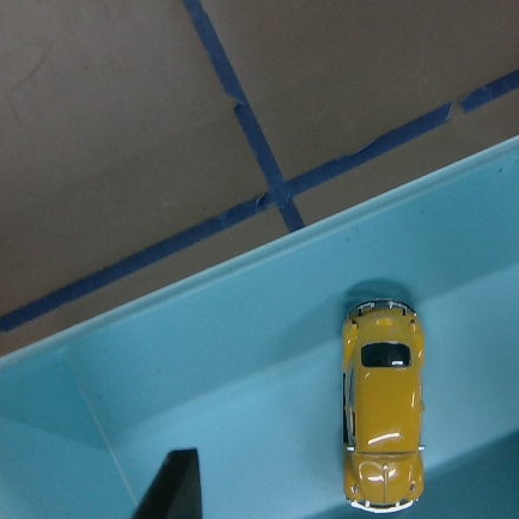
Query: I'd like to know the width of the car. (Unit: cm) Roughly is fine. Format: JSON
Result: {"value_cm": 5}
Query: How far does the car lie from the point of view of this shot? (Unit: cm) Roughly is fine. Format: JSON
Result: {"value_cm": 31}
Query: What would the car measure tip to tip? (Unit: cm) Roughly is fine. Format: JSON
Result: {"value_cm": 12}
